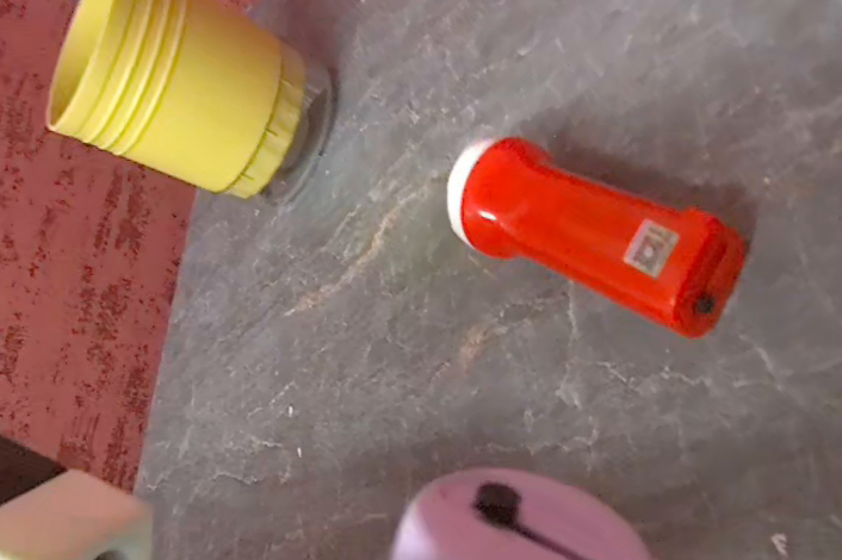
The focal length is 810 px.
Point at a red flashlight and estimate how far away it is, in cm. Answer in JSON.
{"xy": [599, 234], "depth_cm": 28.3}
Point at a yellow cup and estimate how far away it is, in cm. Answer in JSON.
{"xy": [178, 106], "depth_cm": 48.3}
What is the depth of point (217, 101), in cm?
49.3
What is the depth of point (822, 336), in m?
0.244
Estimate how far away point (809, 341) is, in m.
0.247
